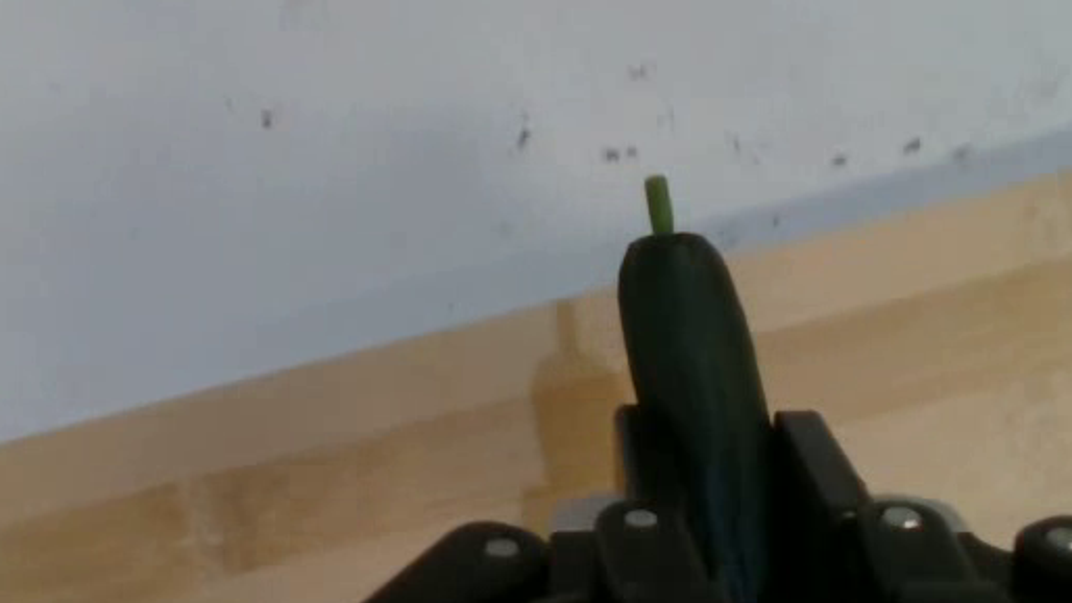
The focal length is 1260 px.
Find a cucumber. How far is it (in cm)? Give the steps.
Location: (683, 318)
Opposite edges: (642, 412), (762, 384)
Span in the image = sqrt((762 - 642)^2 + (412 - 384)^2) = 123 px
Actual span ≈ 1.8 cm
Distance from the camera = focal length * actual span / span in the image = 1260 * 1.8 / 123 = 18.4 cm
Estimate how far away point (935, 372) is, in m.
0.280
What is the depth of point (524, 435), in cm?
28.4
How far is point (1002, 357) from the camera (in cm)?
28.0
